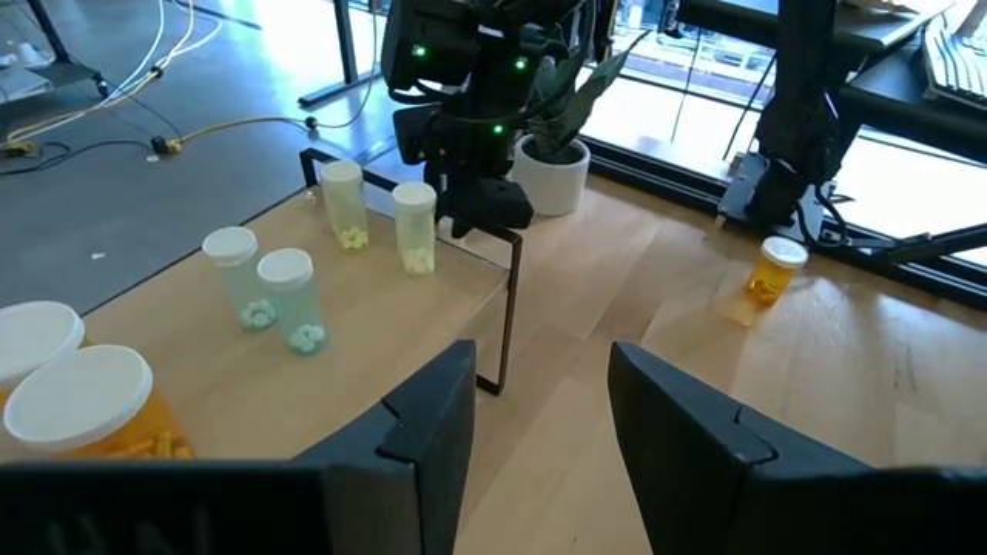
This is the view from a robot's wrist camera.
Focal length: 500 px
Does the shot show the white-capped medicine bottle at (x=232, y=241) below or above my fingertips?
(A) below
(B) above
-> (B) above
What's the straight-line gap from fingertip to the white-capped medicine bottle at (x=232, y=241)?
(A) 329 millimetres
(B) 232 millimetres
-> (B) 232 millimetres
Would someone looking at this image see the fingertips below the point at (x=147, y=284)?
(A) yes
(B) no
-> (A) yes
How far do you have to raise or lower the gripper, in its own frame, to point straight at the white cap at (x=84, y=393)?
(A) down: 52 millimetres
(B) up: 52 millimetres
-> (A) down: 52 millimetres
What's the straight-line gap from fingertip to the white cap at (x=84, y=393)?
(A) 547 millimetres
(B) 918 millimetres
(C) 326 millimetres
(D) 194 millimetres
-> (D) 194 millimetres
